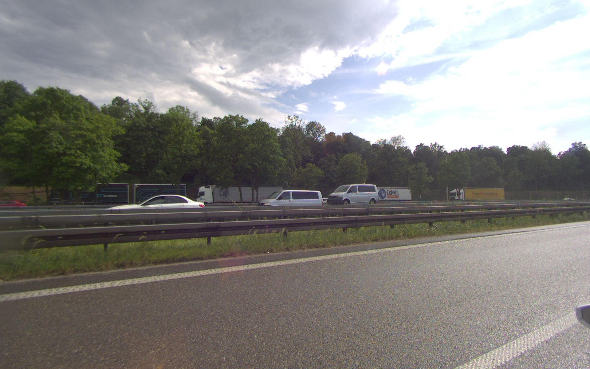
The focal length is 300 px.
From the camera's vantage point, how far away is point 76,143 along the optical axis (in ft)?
91.0

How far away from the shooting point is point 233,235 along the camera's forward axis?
8.31m

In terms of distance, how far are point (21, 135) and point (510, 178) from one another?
8360 centimetres

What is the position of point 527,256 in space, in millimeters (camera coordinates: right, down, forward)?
(5046, 1472, 6635)

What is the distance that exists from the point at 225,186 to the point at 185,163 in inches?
300

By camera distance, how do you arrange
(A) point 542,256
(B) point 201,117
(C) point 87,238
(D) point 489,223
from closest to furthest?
1. (C) point 87,238
2. (A) point 542,256
3. (D) point 489,223
4. (B) point 201,117

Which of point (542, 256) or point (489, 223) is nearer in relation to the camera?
point (542, 256)

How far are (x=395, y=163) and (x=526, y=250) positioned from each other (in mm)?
72774

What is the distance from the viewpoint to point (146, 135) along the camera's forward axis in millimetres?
55741

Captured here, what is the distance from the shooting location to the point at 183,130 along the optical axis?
36.8 m

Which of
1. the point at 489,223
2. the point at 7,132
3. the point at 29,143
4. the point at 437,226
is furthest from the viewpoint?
the point at 29,143

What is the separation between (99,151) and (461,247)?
32.0 meters

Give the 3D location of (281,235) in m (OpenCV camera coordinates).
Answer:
(-0.38, 1.15, 7.43)

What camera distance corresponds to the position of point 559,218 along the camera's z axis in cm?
1510

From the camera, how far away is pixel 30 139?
27.7 meters

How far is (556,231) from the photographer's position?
10.6 meters

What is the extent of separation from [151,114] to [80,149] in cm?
3198

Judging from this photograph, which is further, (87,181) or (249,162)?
(249,162)

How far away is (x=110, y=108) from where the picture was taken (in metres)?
66.2

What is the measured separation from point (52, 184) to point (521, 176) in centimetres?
8351

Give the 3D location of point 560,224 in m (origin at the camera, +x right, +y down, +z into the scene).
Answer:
(11.09, 1.52, 12.74)

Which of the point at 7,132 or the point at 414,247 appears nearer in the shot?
the point at 414,247

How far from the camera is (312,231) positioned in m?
8.20
